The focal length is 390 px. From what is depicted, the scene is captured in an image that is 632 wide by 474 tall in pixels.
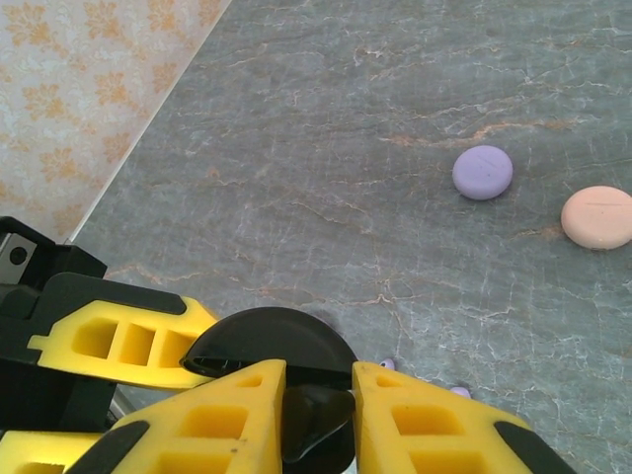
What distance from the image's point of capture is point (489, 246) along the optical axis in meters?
0.33

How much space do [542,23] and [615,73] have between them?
8.9cm

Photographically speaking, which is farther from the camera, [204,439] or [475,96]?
[475,96]

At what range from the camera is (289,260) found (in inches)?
15.89

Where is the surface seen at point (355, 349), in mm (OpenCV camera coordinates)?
(32, 103, 345)

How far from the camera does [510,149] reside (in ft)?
1.14

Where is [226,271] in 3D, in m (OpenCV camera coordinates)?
(-0.104, 0.042, 0.431)

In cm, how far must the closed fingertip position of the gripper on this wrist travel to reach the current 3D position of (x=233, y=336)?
2.4

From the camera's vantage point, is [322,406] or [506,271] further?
[506,271]

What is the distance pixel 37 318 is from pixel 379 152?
13.64 inches

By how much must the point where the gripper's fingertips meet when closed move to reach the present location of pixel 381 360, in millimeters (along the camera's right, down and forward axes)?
(53, 75, 240)

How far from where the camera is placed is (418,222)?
0.36 meters

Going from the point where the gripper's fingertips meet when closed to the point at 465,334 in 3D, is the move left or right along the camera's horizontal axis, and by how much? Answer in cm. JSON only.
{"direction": "right", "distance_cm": 11.8}

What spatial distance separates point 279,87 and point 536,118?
30.0 cm

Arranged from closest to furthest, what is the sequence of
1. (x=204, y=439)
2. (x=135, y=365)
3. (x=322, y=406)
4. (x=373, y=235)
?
(x=204, y=439) → (x=322, y=406) → (x=135, y=365) → (x=373, y=235)

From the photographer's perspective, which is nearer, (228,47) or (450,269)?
(450,269)

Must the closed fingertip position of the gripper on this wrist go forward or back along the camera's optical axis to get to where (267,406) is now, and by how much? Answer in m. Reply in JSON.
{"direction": "back", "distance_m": 0.025}

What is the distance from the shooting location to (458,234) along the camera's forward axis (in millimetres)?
342

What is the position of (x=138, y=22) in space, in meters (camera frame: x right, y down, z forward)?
(-0.280, -0.327, 0.590)

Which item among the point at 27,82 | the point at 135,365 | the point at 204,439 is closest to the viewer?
the point at 204,439

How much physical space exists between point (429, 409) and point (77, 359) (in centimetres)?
9.1

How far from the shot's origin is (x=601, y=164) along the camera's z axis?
12.35 inches

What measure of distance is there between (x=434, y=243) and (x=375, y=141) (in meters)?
0.13

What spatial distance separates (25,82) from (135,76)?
0.501ft

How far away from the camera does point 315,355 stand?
92mm

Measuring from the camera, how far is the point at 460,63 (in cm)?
39.9

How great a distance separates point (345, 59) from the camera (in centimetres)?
46.5
